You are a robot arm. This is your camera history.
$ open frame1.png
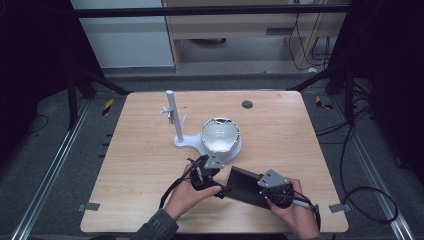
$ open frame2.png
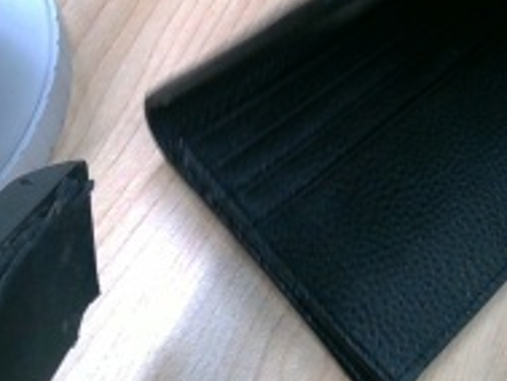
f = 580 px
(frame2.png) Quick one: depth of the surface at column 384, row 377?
5.8 inches
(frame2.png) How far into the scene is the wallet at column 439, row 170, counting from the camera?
6.8 inches
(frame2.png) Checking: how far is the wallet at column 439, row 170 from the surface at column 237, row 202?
2.4 inches
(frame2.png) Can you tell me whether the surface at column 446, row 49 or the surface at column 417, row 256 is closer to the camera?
The surface at column 417, row 256
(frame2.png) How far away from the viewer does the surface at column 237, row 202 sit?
6.4 inches
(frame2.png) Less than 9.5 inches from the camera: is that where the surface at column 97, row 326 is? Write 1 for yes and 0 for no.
1
